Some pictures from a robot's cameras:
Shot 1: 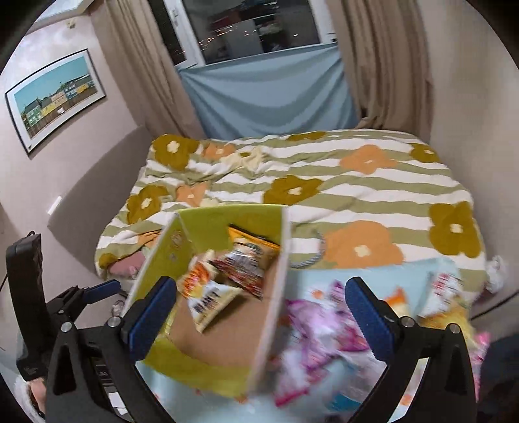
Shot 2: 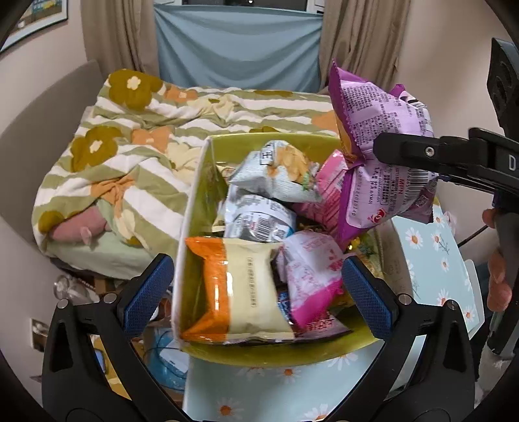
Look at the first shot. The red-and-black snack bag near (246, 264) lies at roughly 34.5cm from the camera.
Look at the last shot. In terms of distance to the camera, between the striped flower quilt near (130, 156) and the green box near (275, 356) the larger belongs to the striped flower quilt.
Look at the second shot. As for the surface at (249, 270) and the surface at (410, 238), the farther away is the surface at (410, 238).
